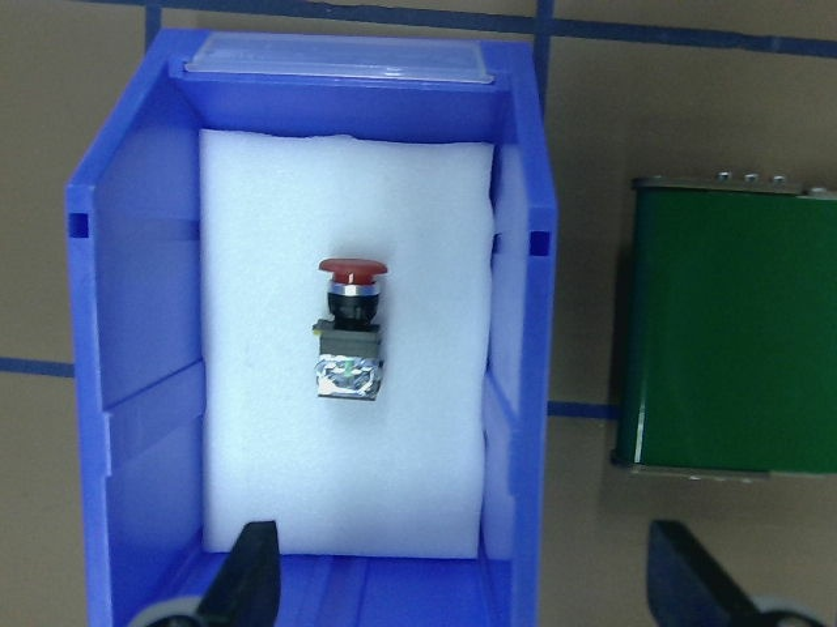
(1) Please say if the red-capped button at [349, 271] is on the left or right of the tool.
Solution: Left, no doubt.
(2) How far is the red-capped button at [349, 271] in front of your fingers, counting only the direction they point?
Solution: Estimated 176 mm.
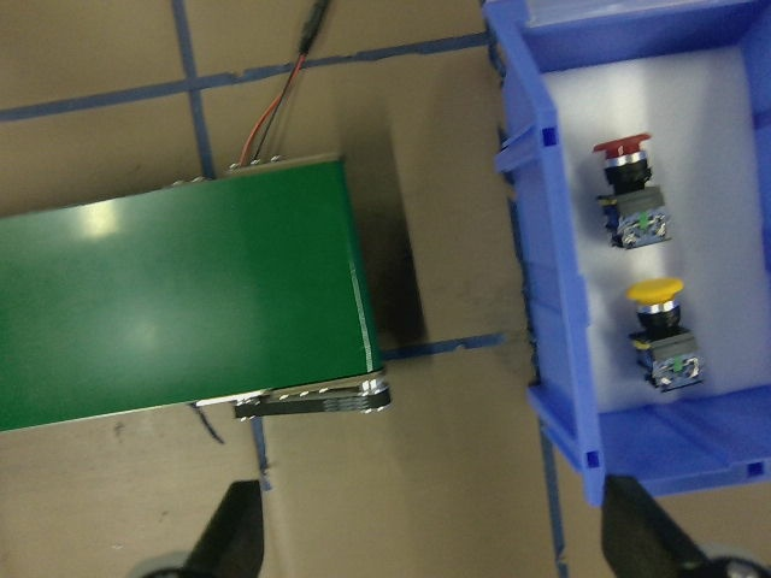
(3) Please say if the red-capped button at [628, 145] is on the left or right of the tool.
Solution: Right, no doubt.
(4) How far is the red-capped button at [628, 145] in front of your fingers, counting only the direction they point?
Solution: Estimated 240 mm.
